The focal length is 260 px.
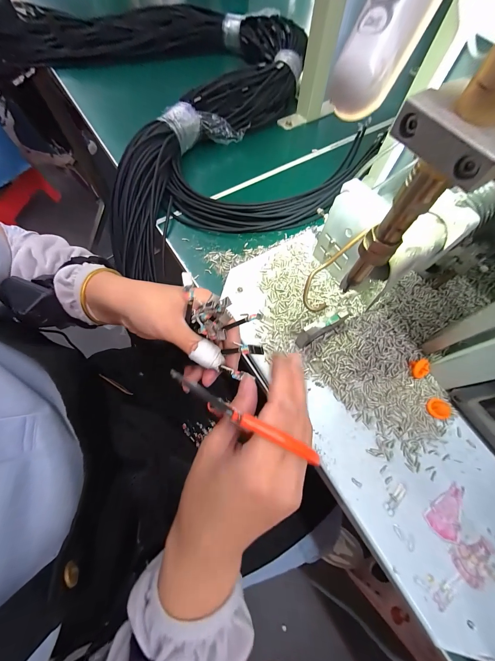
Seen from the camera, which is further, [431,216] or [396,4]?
[431,216]

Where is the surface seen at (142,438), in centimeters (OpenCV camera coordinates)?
(-13.0, 13.4, 31.5)

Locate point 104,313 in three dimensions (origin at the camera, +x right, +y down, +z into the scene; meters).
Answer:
(-0.135, -0.016, 0.241)

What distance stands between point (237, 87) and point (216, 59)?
23.2cm

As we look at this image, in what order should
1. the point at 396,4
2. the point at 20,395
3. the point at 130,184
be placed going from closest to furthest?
the point at 396,4 < the point at 20,395 < the point at 130,184

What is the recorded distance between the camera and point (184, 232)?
34.1cm

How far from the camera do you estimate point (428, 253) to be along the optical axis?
173 mm

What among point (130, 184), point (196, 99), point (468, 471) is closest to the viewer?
point (468, 471)

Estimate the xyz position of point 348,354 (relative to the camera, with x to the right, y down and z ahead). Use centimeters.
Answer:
(10.3, 2.5, 26.1)

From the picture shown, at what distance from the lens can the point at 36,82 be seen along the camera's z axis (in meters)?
0.532

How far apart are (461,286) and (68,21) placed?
2.709ft

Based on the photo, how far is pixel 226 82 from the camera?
393 mm

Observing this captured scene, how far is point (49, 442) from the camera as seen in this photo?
0.667 ft

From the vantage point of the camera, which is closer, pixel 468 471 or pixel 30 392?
pixel 30 392

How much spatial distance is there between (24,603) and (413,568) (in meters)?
0.265

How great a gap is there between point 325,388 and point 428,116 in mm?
213

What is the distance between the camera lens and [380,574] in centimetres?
68.9

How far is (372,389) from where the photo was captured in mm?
256

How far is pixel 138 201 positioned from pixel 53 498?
32.2 centimetres

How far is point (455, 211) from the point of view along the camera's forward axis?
0.163 meters

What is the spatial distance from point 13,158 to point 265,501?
152.5 cm

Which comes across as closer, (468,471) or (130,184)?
(468,471)

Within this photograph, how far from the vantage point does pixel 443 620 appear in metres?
0.190
